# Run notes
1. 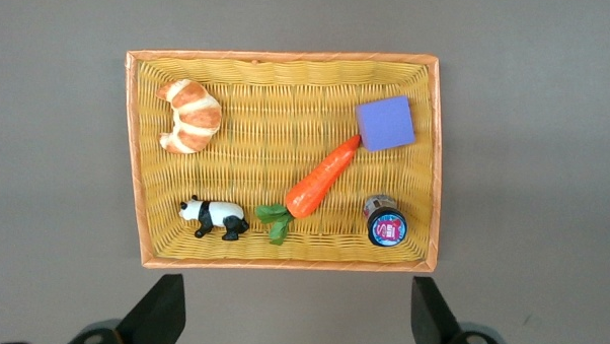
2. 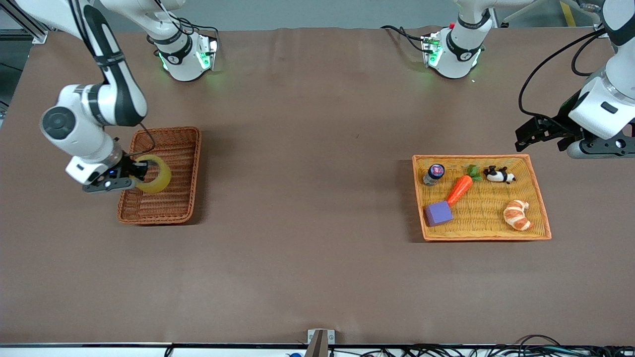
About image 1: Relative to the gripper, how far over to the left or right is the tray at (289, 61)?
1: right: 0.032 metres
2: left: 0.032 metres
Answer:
2: left: 0.032 metres
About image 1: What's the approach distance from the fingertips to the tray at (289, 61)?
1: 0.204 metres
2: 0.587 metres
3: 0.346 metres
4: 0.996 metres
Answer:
3: 0.346 metres
